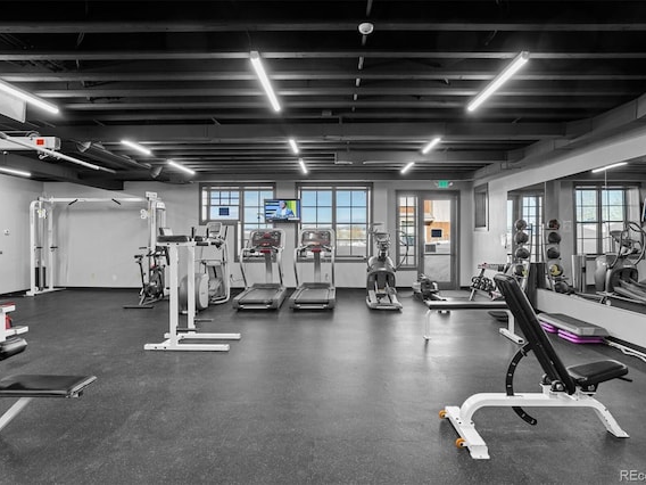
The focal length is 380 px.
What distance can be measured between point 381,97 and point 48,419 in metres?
4.48

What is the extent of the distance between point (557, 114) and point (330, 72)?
10.8 feet

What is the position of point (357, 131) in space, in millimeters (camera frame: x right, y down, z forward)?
(502, -1597, 5417)

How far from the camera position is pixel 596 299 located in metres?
5.38

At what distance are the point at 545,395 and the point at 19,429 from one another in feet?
11.9

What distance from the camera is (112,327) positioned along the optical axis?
5.79m

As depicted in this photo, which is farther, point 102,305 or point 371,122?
point 102,305

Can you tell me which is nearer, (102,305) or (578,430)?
(578,430)

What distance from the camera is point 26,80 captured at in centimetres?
400

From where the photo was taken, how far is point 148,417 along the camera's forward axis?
9.36 ft

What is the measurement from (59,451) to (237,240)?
24.4 feet

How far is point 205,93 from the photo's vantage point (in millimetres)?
4146

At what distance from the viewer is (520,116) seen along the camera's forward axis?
521 cm

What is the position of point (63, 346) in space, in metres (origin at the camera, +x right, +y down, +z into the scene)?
(-3.24, 1.30, 4.77)

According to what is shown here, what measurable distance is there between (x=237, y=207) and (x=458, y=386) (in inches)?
300

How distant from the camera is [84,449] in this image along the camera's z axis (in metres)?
2.43

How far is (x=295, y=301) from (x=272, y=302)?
16.4 inches

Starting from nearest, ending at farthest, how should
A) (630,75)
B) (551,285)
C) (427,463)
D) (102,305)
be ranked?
(427,463) → (630,75) → (551,285) → (102,305)

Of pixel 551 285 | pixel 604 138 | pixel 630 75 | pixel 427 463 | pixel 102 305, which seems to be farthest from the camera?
pixel 102 305

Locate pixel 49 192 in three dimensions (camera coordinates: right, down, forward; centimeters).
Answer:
(-700, -127, 979)

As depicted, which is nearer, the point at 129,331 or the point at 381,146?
the point at 129,331

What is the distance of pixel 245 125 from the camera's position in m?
5.57

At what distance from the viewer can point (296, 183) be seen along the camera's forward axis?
31.8 ft
